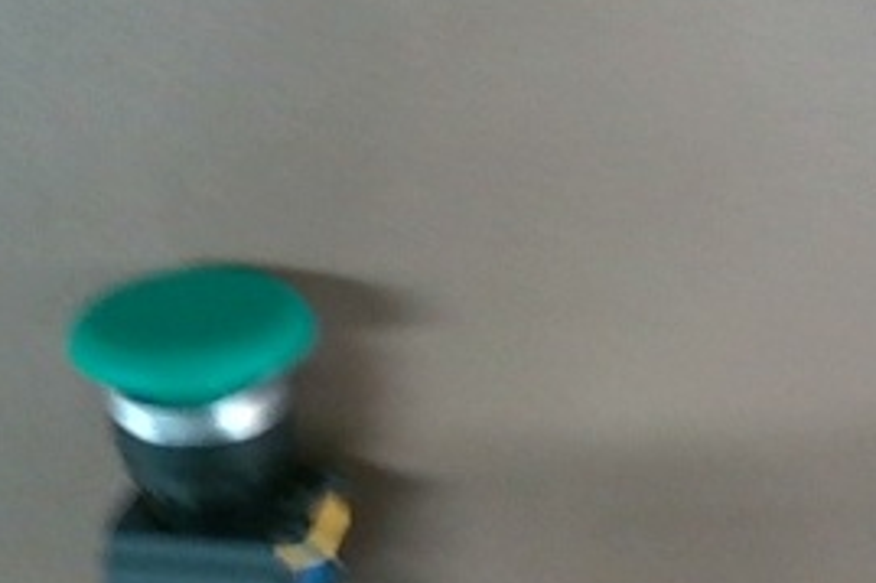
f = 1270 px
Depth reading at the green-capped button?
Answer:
8.1 inches
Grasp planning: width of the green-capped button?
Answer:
1.5 inches
